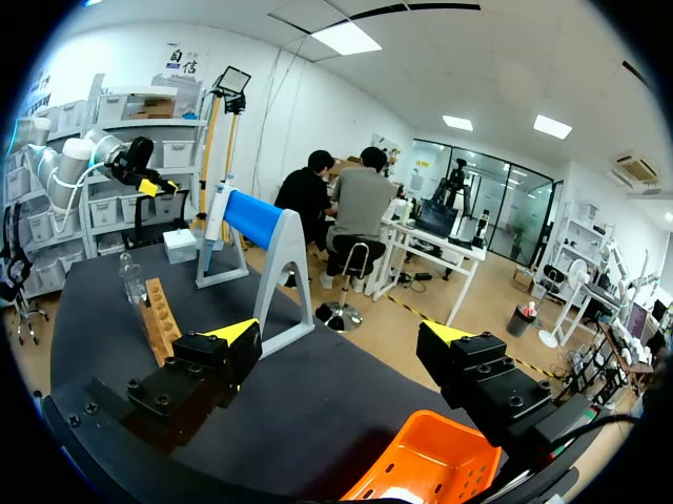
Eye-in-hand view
Would the surface at x=195, y=314 be more than 0.2 m from the camera in this shot?
[A] No [B] Yes
=> B
From where the camera stands, is the surface at x=497, y=250 or the surface at x=243, y=310 closer?
[A] the surface at x=497, y=250 [B] the surface at x=243, y=310
=> B
the camera and the surface at x=337, y=251 more than 2 m apart?
[A] No [B] Yes
=> A
